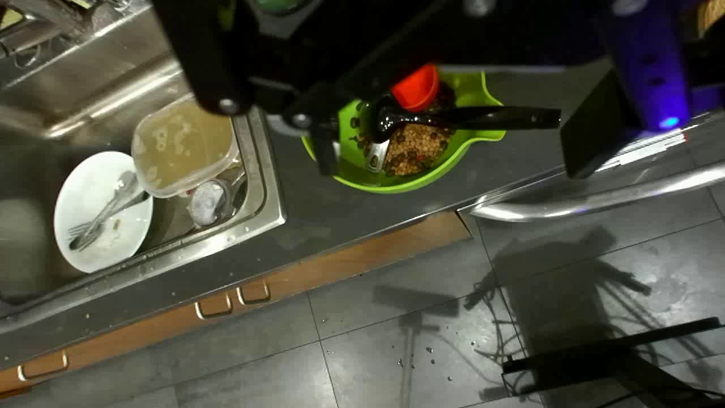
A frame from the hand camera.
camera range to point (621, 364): 1.018 m.
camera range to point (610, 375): 1.037 m.
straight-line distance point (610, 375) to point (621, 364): 0.044 m.
